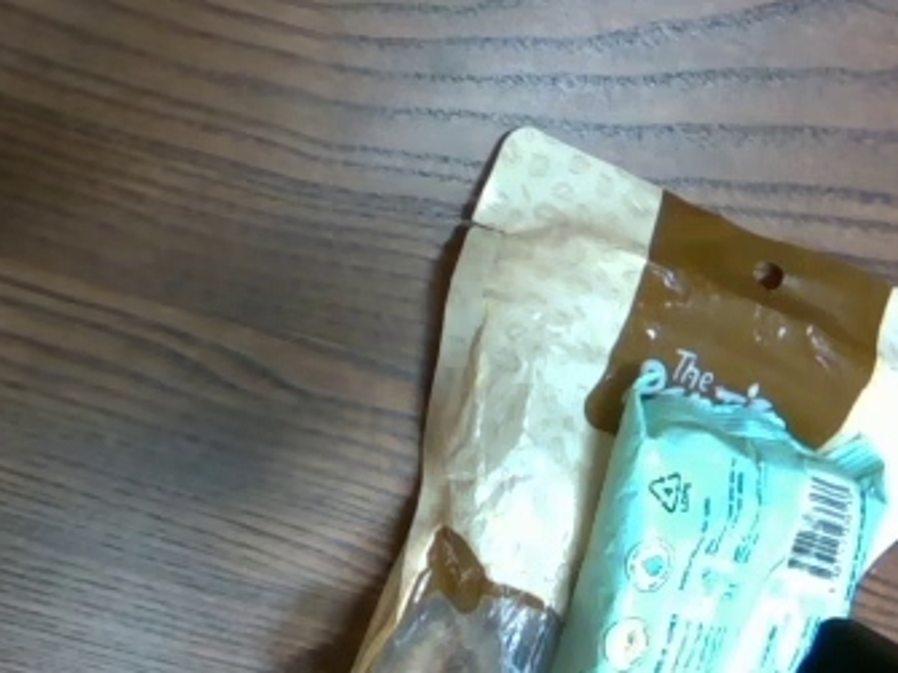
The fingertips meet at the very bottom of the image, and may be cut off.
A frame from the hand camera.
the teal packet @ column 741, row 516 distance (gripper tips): 15cm.
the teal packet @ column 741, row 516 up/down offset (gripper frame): 5cm down.
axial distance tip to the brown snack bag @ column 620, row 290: 13cm.
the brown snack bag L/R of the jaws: Right.
